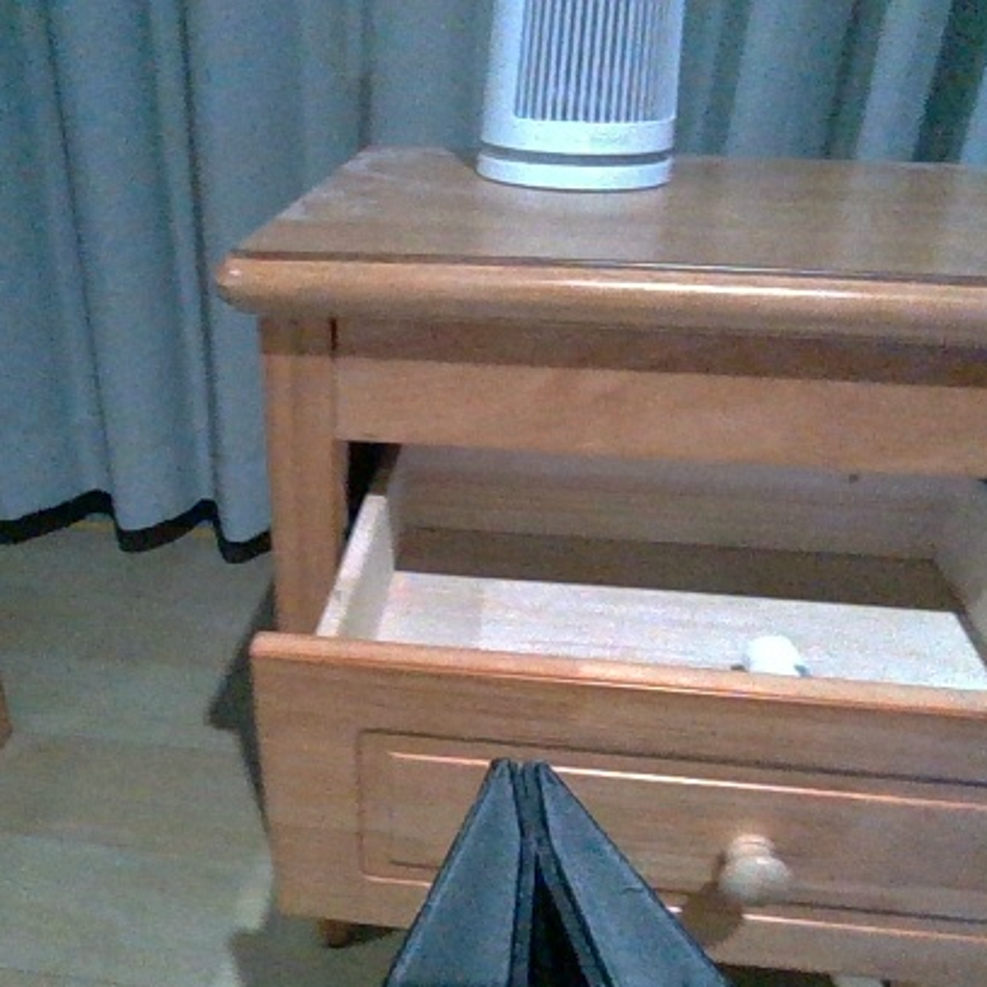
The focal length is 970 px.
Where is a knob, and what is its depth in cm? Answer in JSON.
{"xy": [755, 881], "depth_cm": 35.8}
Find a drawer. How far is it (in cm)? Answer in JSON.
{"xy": [971, 787], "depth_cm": 34.1}
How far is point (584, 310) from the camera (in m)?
0.428
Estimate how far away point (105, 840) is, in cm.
79.9
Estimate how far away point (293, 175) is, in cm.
97.5
